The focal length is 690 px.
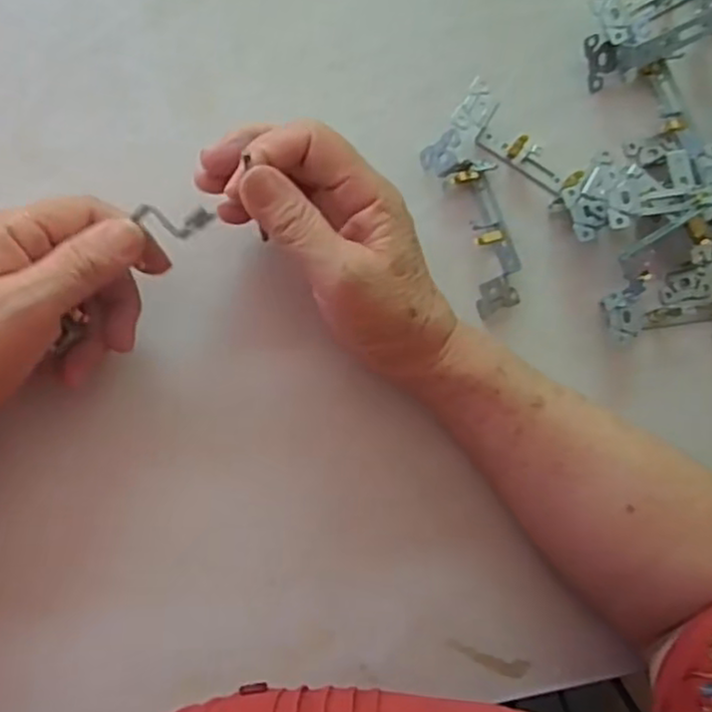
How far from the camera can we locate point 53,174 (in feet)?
1.263

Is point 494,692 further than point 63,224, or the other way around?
point 494,692

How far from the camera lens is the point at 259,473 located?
37.9 cm

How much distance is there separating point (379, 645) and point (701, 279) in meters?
0.295

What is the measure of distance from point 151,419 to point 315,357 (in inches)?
3.72

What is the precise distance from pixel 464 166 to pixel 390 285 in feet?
0.395

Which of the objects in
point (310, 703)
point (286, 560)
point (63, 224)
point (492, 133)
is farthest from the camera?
point (492, 133)

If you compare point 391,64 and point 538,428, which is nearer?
point 538,428

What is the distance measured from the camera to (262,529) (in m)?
0.378

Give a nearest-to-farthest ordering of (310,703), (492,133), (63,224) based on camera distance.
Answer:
(310,703) → (63,224) → (492,133)

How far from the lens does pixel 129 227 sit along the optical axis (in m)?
0.314

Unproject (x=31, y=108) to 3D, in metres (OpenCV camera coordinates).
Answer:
(-0.185, -0.141, 0.389)

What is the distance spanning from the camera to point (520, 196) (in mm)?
419

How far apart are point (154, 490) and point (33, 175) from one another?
0.622 feet

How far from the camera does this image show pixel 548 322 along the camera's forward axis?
0.414 meters

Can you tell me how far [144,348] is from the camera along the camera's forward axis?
357 mm

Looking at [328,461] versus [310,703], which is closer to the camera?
[310,703]

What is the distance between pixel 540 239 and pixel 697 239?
89mm

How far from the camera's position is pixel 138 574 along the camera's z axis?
0.362 metres

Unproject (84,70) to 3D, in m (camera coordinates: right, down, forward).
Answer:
(-0.157, -0.165, 0.395)

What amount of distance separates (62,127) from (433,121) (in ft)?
0.707

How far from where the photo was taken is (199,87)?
399 mm

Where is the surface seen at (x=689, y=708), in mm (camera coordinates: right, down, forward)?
(148, 156, 306)
